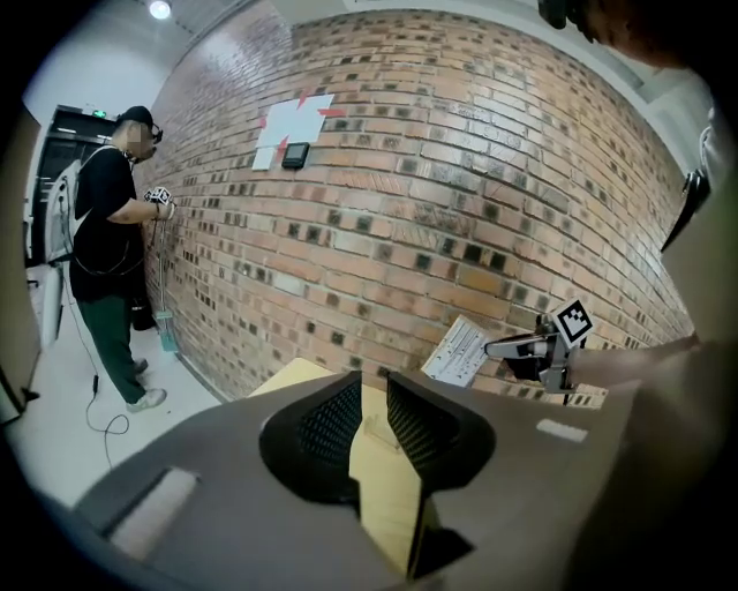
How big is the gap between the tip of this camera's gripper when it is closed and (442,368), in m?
0.261

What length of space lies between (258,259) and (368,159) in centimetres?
49.4

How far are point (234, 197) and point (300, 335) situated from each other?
61.4cm

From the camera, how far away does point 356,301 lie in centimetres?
50.5

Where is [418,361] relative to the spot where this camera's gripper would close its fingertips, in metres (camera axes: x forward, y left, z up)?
(0.386, -0.135, -0.161)

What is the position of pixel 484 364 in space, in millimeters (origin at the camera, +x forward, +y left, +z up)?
(452, -348, -222)

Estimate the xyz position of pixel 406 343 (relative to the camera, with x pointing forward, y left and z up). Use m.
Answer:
(0.495, -0.105, -0.154)

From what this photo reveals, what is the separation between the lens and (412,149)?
39.1 cm

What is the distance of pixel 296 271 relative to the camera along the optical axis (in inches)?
20.99

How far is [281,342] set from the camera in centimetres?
60.3

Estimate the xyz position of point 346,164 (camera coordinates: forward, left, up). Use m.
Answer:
(0.437, 0.071, 0.369)

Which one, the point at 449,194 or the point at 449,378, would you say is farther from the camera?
the point at 449,194

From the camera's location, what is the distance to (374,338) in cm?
51.4

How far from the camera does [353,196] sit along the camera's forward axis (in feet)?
1.483

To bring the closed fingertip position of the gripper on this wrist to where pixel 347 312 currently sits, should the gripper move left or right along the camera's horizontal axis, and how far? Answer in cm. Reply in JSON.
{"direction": "left", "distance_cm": 7.8}

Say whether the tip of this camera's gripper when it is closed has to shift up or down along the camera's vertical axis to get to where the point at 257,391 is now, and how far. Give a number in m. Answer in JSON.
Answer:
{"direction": "down", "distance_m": 0.224}

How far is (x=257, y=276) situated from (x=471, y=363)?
70.0cm

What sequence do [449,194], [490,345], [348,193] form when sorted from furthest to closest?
[348,193] → [449,194] → [490,345]

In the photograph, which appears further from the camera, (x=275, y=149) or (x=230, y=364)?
(x=230, y=364)

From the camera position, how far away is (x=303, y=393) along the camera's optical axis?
0.229 ft

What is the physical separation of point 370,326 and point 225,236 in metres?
0.701

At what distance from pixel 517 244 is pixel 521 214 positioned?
0.280ft

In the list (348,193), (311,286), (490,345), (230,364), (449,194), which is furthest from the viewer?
(230,364)

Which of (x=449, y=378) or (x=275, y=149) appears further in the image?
(x=275, y=149)

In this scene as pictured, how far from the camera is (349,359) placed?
547 millimetres

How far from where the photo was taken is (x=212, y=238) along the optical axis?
2.002 feet

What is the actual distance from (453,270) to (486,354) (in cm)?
22.9
